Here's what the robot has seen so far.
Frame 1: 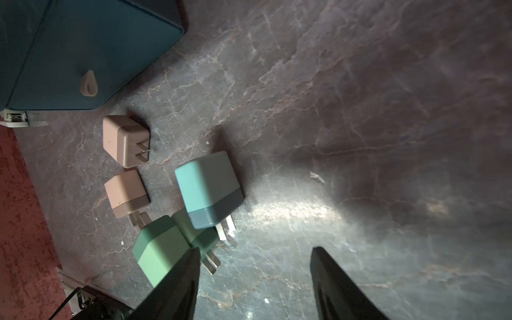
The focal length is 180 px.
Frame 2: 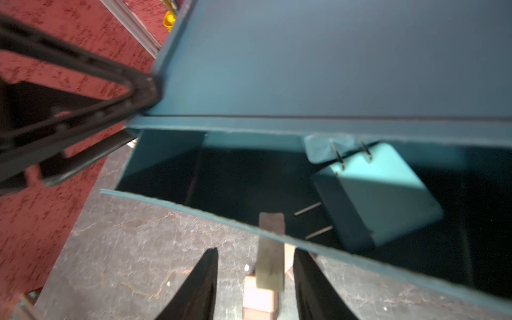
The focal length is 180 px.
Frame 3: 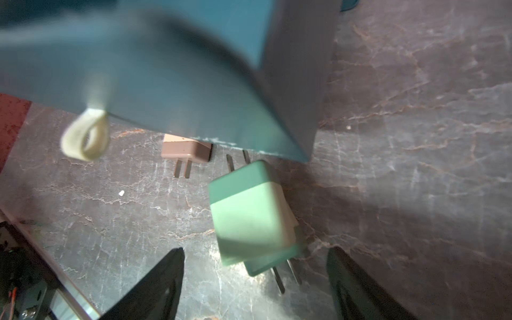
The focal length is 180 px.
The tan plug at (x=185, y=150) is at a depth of 0.158m.
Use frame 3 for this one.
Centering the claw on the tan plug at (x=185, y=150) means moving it 0.061m left and 0.022m up.
